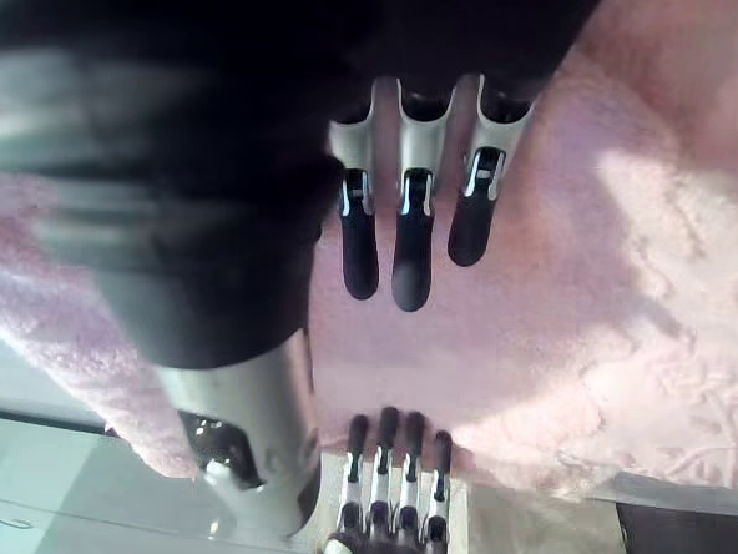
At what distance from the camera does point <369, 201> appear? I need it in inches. 5.5 in
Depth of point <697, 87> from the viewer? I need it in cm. 11.3 cm
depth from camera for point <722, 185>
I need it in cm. 13.1 cm
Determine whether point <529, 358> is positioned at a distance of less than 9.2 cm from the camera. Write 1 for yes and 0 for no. 0
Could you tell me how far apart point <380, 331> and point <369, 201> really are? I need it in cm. 9.0 cm
